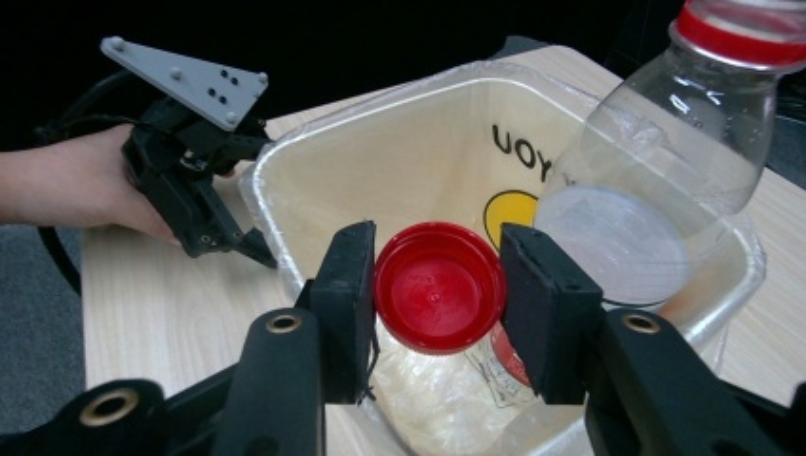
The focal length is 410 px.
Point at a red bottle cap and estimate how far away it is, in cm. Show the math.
Pixel: (438, 287)
Opposite edges: (440, 223), (440, 354)
Apparent size = 354 - 223 = 131 px
True size ≈ 2.8 cm
Distance from the camera = focal length * true size / apparent size = 410 * 2.8 / 131 = 8.8 cm
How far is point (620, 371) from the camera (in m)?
0.061
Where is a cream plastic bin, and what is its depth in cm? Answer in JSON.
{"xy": [419, 122], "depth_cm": 22.3}
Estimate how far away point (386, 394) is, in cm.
25.0
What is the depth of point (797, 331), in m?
0.291
